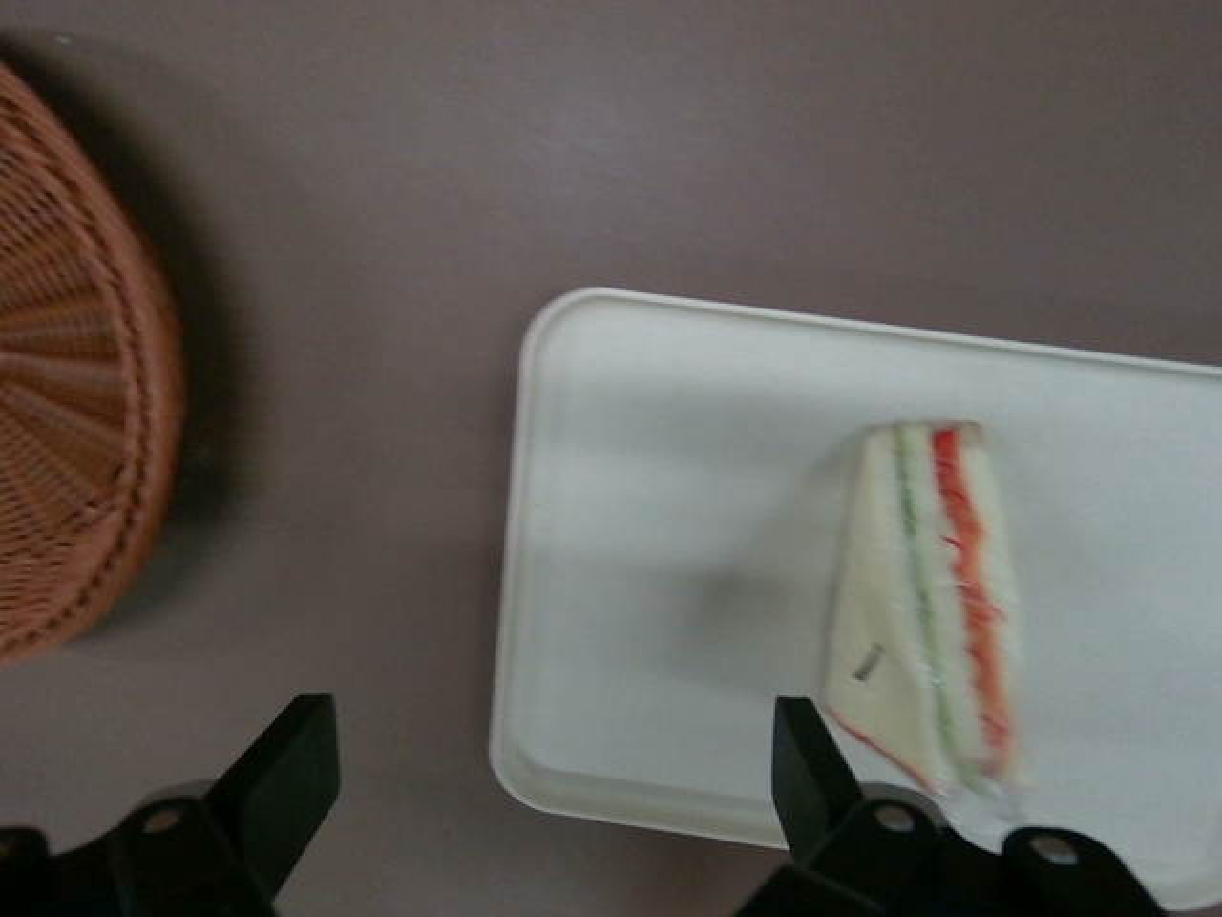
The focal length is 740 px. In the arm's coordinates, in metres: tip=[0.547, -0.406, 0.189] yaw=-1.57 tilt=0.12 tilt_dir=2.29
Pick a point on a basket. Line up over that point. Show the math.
Basket: pixel (90, 362)
Spot straight below the gripper: (622, 485)
Gap right in the picture ≈ -0.240 m
Gap up in the picture ≈ 0.058 m
Picture right, in the arm's axes = (cos(yaw), sin(yaw)) = (cos(-1.57), sin(-1.57)) = (0.001, -1.000)
Picture up, in the arm's axes = (-sin(yaw), cos(yaw)) = (1.000, 0.001)
Move = gap right × picture right + gap up × picture up = -0.240 × (0.001, -1.000) + 0.058 × (1.000, 0.001) = (0.058, 0.240) m
New position = tip + move = (0.547, -0.406) + (0.058, 0.240) = (0.605, -0.166) m
Distance to move = √(0.058² + 0.240²) = 0.247 m
Already lined up (within 0.02 m)? 0.247 ≥ 0.02, so no
